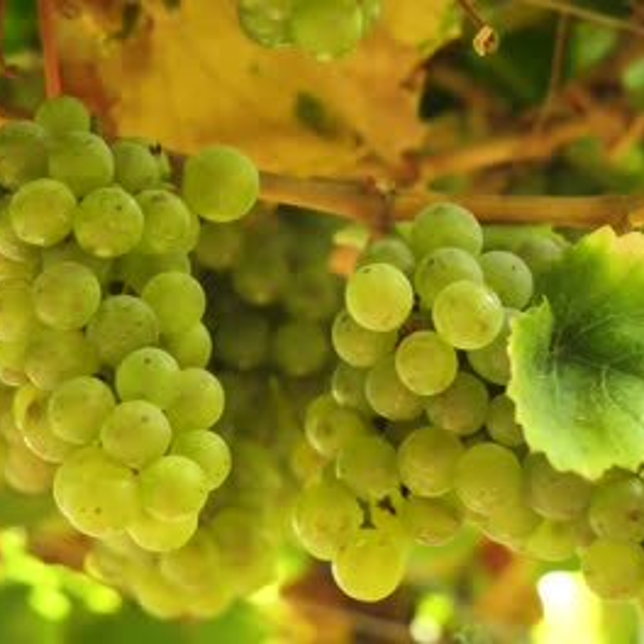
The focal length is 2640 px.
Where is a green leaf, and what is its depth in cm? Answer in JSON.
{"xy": [637, 357], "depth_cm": 51.6}
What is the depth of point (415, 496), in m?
0.532
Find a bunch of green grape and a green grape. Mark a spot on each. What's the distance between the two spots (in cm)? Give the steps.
Bunch of green grape: at (76, 325), depth ~ 52.0 cm
Green grape: at (96, 493), depth ~ 49.9 cm
Offset in the image plane ~ 3.2 cm
Depth offset = 52.0 - 49.9 = 2.1 cm
Straight-line distance = sqrt(offset in the image plane**2 + depth offset**2) = sqrt(3.2**2 + 2.1**2) = 3.8 cm
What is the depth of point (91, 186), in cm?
52.6
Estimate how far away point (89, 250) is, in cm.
52.4
